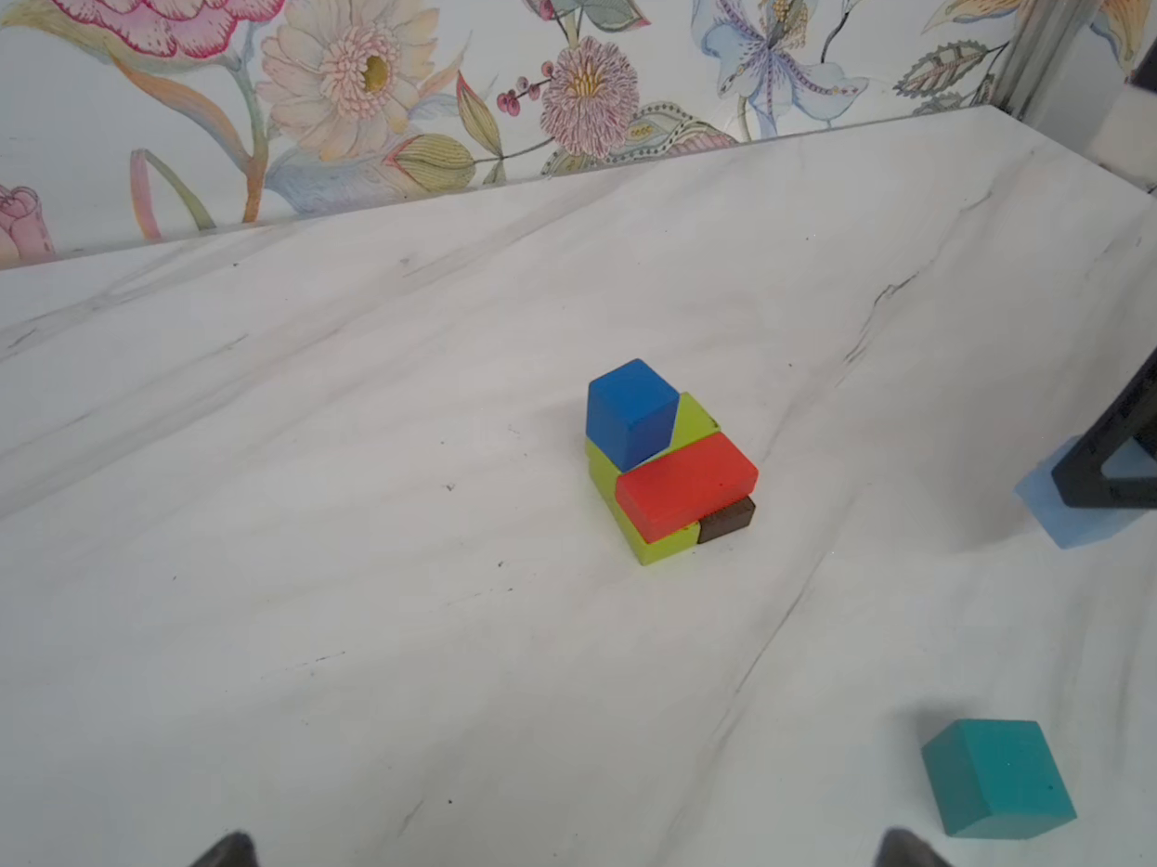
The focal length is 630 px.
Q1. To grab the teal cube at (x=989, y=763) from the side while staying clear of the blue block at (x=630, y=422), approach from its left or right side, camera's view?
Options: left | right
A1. right

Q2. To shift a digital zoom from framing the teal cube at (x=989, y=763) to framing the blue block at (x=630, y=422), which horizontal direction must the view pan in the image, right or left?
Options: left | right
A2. left

